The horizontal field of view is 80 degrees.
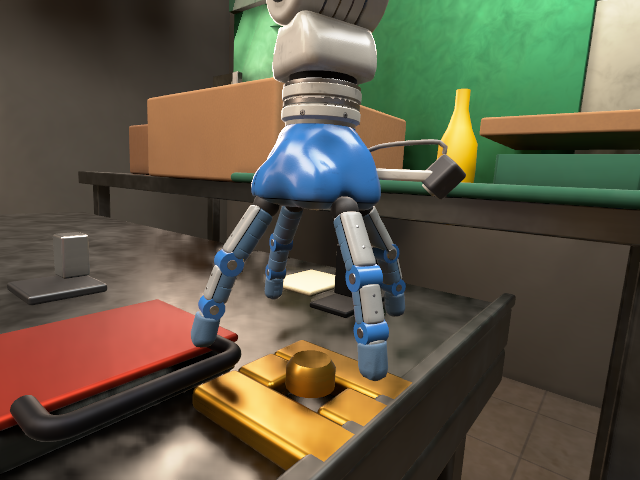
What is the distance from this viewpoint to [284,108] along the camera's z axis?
279 millimetres

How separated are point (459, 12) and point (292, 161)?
1.239 meters

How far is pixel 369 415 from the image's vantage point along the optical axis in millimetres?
247

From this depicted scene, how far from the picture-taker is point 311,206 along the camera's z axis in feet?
0.845

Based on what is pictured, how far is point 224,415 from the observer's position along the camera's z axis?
0.248 metres

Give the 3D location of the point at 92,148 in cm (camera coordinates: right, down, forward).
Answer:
(-138.3, -55.6, 233.7)

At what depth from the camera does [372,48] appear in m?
0.275

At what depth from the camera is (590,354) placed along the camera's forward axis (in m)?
1.721

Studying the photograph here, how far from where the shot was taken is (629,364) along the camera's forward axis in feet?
1.787

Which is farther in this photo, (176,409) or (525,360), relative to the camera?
(525,360)

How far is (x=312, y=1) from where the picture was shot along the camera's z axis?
9.92 inches

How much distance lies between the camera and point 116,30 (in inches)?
92.63

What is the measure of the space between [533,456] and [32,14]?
308.1cm

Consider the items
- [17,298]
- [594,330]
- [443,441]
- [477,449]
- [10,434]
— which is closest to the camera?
[10,434]

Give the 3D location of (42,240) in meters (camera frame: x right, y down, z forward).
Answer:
(-0.620, 0.001, 0.859)

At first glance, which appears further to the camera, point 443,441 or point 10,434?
point 443,441

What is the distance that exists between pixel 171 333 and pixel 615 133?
0.845 metres

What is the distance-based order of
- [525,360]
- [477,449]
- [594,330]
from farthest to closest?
[525,360]
[594,330]
[477,449]

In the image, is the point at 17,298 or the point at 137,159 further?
the point at 137,159

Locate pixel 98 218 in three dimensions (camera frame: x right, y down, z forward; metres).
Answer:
(-0.739, -0.072, 1.282)

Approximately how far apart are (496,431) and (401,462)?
1503 mm

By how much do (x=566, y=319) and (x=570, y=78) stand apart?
1171 mm

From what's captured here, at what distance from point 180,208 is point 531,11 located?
8.026 ft
